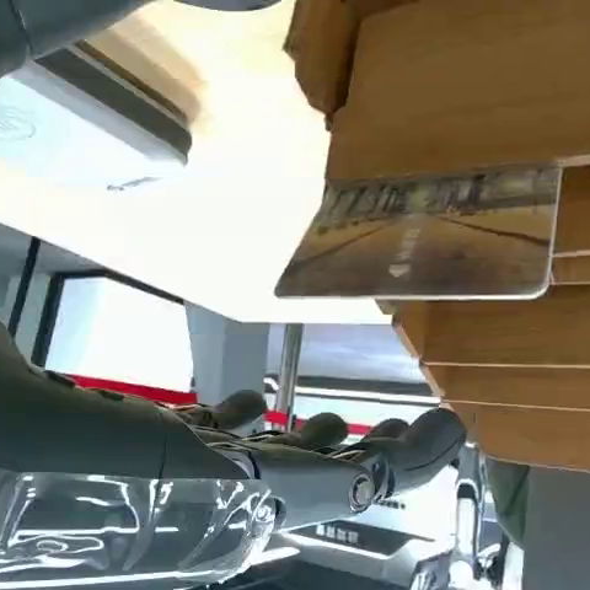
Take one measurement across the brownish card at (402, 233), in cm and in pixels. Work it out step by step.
True span ≈ 5.4 cm
Edge pixels: (306, 234), (554, 232)
Apparent span = √((554 − 306)² + (234 − 232)²) = 248 px
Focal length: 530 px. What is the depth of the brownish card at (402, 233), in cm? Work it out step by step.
Depth = focal length × true span / apparent span = 530 × 5.4 / 248 = 11.5 cm
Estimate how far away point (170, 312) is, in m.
3.829
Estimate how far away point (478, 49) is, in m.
0.127
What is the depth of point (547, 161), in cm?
11.1
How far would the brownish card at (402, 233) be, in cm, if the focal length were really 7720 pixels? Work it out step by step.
Depth = focal length × true span / apparent span = 7720 × 5.4 / 248 = 168.1 cm
